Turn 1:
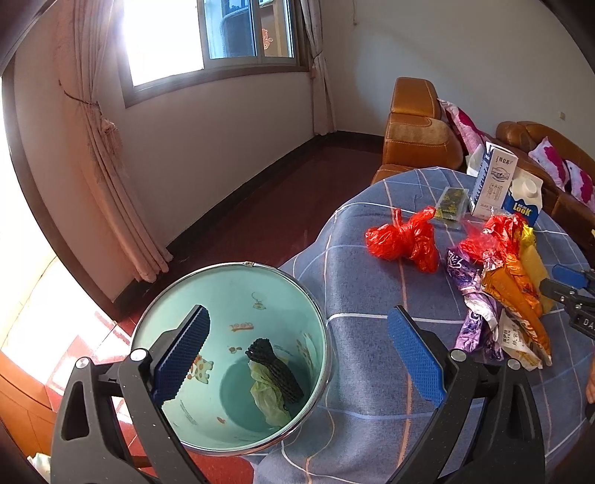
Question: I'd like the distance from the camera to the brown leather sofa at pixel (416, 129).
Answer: 91.4 cm.

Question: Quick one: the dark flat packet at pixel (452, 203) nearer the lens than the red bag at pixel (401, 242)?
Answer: No.

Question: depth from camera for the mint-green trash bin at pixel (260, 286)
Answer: 28.9 cm.

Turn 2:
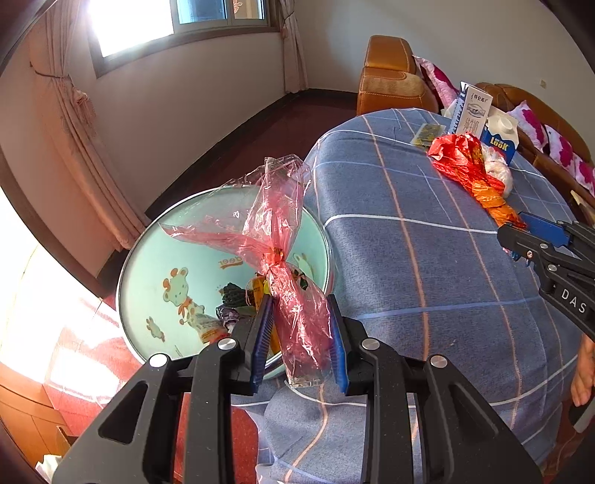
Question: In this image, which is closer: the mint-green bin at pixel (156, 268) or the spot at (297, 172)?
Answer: The spot at (297, 172).

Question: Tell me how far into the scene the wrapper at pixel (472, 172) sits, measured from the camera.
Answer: 12.6 cm.

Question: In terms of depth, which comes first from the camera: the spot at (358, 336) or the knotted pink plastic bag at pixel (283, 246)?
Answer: The spot at (358, 336).

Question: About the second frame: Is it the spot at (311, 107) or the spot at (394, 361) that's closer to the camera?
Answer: The spot at (394, 361).

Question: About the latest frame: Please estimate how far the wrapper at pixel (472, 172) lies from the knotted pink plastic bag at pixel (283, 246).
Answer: 14.6 cm.

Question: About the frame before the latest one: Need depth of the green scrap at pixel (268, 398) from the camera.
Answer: 30.2 cm.

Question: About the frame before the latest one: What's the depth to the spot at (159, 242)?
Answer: 91.2 cm.

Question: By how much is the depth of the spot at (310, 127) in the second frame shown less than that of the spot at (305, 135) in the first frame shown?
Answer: 38.5 cm.

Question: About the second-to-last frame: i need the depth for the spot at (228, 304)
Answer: 31.2 cm.

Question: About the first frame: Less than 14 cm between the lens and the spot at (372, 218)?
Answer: No.

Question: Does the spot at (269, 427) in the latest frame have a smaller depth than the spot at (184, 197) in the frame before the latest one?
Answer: Yes.

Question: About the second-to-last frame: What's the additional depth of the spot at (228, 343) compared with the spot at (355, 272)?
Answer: 11.7 cm.

